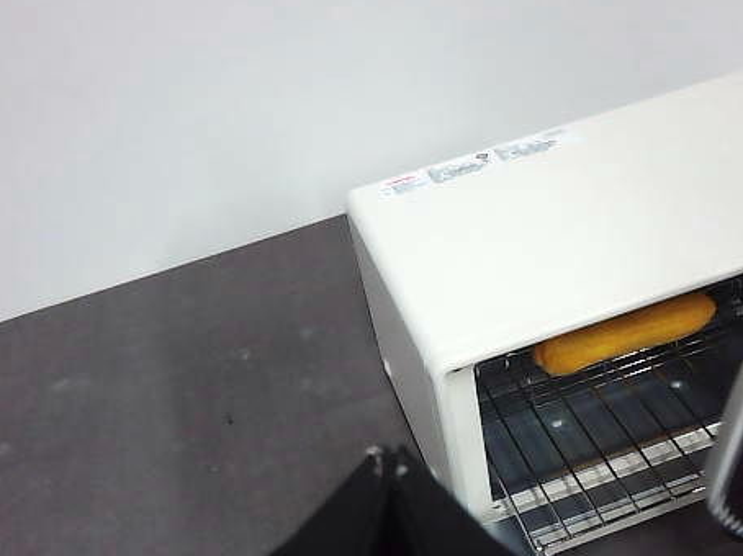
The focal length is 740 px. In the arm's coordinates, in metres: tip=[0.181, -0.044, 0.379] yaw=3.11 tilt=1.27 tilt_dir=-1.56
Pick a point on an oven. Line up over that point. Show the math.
Oven: pixel (607, 206)
Going straight down, the gripper lands: below the image
Gap right in the image ≈ 0.114 m
Gap up in the image ≈ 0.331 m
Image right, in the arm's axes = (cos(yaw), sin(yaw)) = (cos(3.11), sin(3.11)) = (-1.000, 0.032)
Image up, in the arm's axes = (-sin(yaw), cos(yaw)) = (-0.032, -1.000)
Move = gap right × image right + gap up × image up = 0.114 × (-1.000, 0.032) + 0.331 × (-0.032, -1.000) = (-0.125, -0.327) m
Target = tip + move = (0.181, -0.044) + (-0.125, -0.327) = (0.056, -0.371) m
Length of the move = √((-0.125)² + (-0.327)²) = 0.350 m
Lined up to begin with (within 0.02 m)? 0.350 ≥ 0.02, so no
